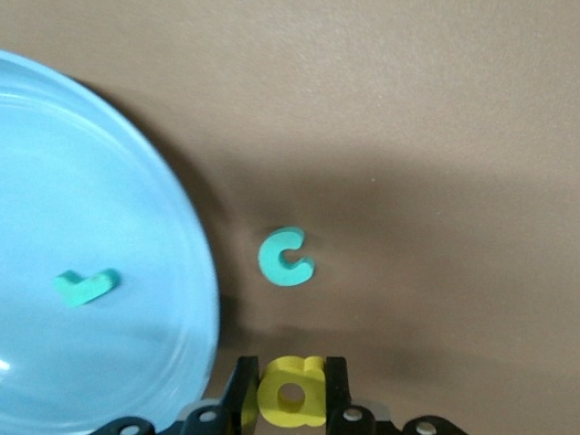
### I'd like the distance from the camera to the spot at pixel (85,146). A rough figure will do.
182 mm

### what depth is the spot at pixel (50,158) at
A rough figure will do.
188 mm

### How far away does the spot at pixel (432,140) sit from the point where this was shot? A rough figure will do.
173 mm

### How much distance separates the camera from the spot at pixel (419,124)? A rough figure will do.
173 mm

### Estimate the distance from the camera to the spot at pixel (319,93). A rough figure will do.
175 mm

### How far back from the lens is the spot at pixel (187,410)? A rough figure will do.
134 mm

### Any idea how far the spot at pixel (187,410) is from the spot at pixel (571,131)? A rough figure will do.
177 mm

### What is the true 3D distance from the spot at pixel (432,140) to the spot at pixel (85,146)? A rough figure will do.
144 mm

